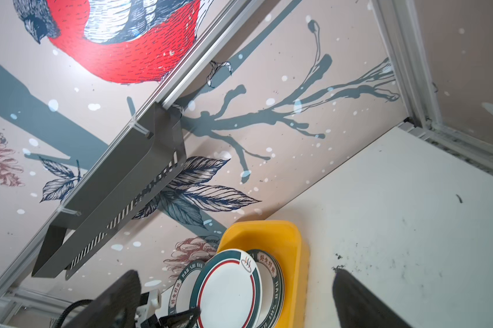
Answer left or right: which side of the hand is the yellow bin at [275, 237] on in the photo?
right
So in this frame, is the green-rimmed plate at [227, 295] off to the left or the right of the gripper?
left
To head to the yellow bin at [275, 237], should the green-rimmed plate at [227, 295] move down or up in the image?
up
